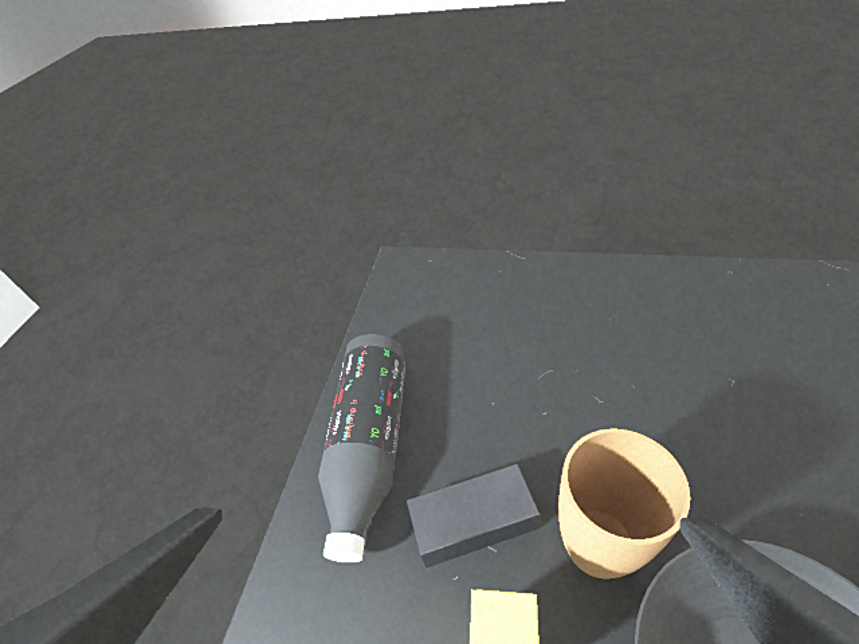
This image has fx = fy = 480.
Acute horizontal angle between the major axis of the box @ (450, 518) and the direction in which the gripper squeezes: 18 deg
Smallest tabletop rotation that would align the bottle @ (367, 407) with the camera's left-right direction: 87 deg
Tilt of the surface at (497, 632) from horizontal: 0 deg
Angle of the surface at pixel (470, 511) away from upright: 90 deg
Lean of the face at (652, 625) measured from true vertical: 35 deg
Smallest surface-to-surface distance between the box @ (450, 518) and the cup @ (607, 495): 15 mm
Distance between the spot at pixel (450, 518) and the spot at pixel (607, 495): 128 mm
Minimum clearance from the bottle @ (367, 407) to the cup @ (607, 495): 138 mm
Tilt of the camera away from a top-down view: 43 deg
